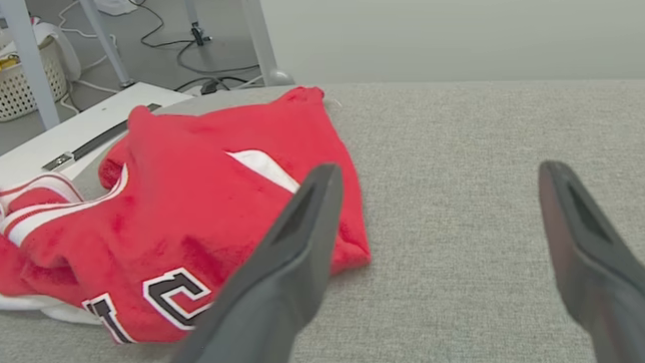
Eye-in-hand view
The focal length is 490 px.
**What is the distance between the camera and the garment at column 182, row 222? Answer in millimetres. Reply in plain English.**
Along the camera's viewing axis, the garment at column 182, row 222 is 251 mm out.

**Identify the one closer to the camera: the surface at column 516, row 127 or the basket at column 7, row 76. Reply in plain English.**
Of the surface at column 516, row 127 and the basket at column 7, row 76, nearest the camera position is the surface at column 516, row 127.

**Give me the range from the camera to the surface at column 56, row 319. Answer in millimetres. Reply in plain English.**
The depth at the surface at column 56, row 319 is 291 mm.

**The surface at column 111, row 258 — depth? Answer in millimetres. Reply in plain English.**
From the lens, the surface at column 111, row 258 is about 243 mm away.

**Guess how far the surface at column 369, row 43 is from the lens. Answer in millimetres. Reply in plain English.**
Measured from the camera, the surface at column 369, row 43 is 670 mm away.

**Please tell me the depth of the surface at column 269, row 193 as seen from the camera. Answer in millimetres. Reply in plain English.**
Relative to the camera, the surface at column 269, row 193 sits at a depth of 270 mm.

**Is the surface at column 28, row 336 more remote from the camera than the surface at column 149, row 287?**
Yes

